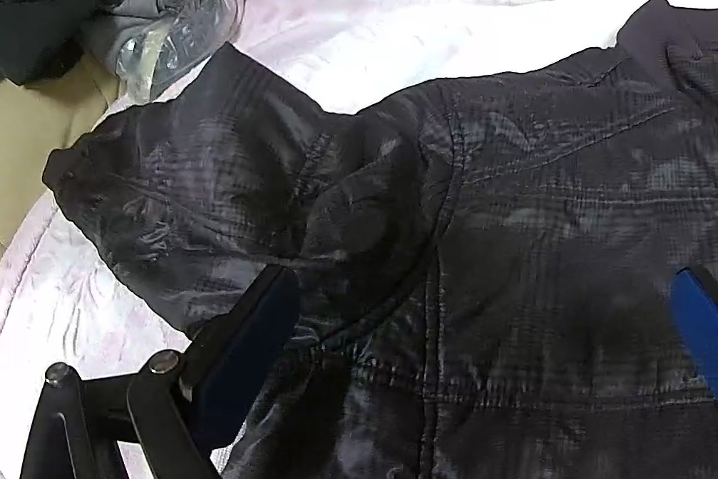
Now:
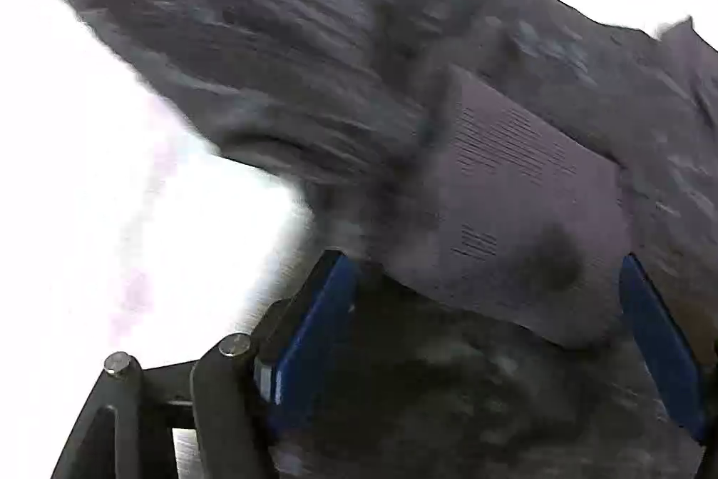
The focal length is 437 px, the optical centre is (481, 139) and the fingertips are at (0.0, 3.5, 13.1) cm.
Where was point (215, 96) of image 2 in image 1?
[178, 300]
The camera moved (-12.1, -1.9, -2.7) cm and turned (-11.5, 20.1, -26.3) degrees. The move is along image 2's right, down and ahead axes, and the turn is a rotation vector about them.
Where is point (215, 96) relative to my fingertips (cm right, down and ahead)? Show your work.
Same point in image 1: (178, 300)
Lens distortion: too large to triangulate
Depth by eye ≈ 13.7 cm
Right of the camera ≈ -9.6 cm
Down from the camera ≈ -1.6 cm
From the fingertips = (right, down, depth) - fingertips = (-9.6, -1.6, 13.7) - (0.0, 3.5, 13.1) = (-9.6, -5.1, 0.6) cm
Between the fingers? no
